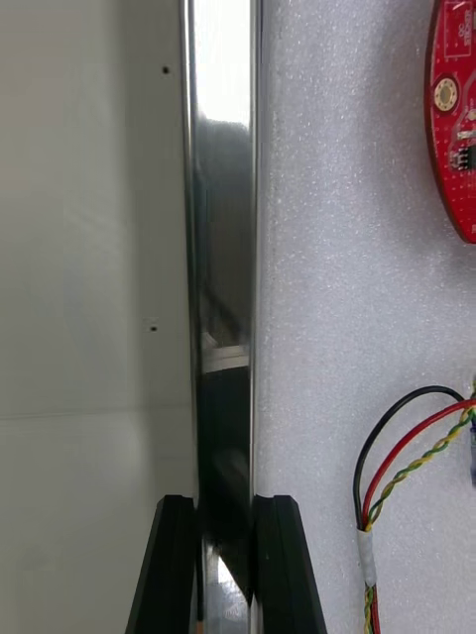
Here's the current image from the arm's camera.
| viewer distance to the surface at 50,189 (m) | 0.095 |
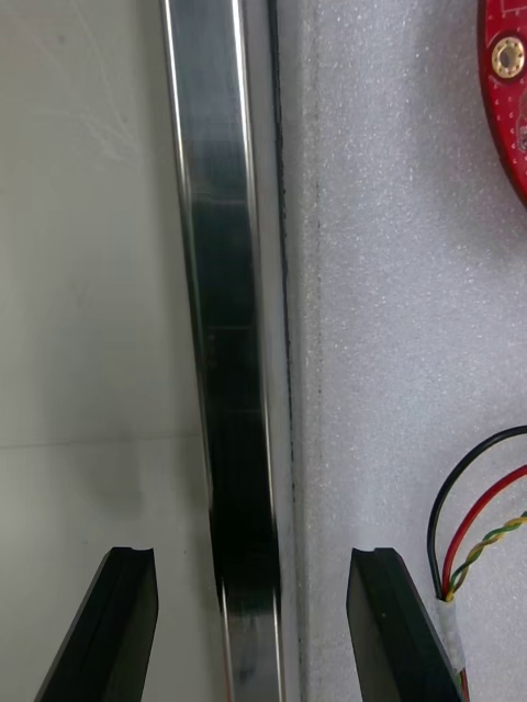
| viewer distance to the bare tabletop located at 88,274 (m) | 0.095 |
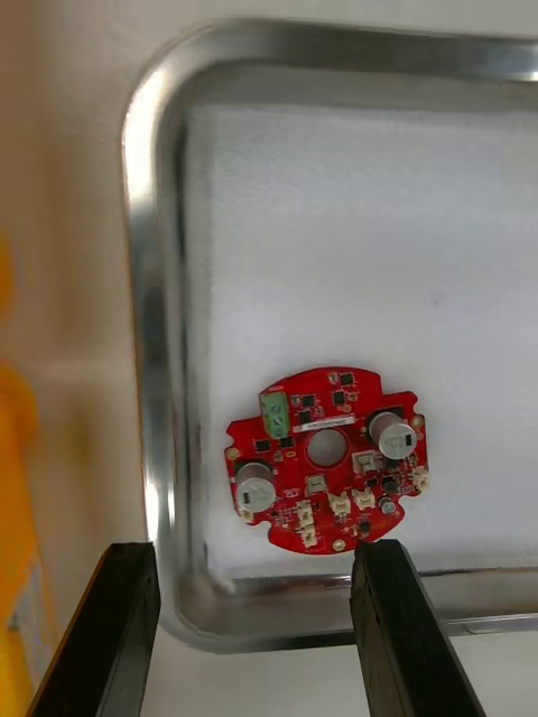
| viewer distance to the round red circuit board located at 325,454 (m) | 0.198 |
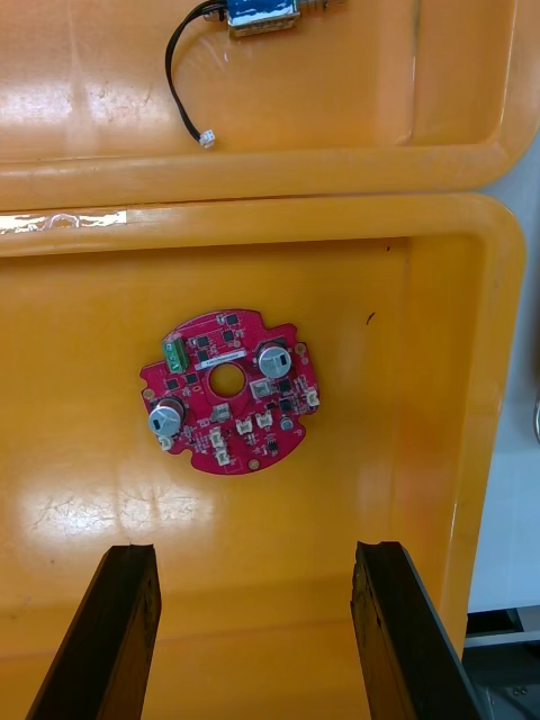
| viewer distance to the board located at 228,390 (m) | 0.240 |
